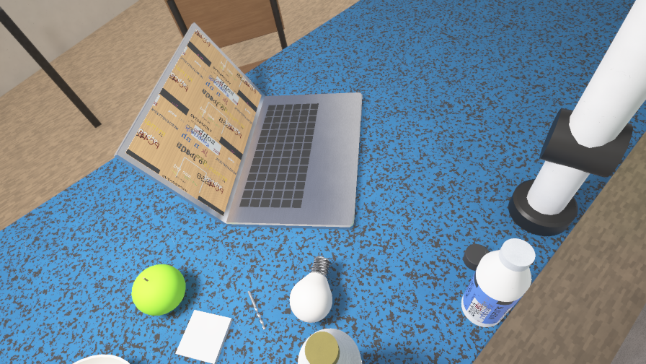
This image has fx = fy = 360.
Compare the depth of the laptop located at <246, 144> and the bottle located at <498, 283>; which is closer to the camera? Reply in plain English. When the laptop located at <246, 144> and the bottle located at <498, 283> are compared by distance to the camera, the closer is the bottle.
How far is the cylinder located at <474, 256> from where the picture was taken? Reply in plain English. Looking through the camera, the cylinder located at <474, 256> is about 50.8 cm away.
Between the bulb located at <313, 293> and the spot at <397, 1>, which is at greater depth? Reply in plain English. Depth comparison of the bulb located at <313, 293> and the spot at <397, 1>: the farther is the spot at <397, 1>.
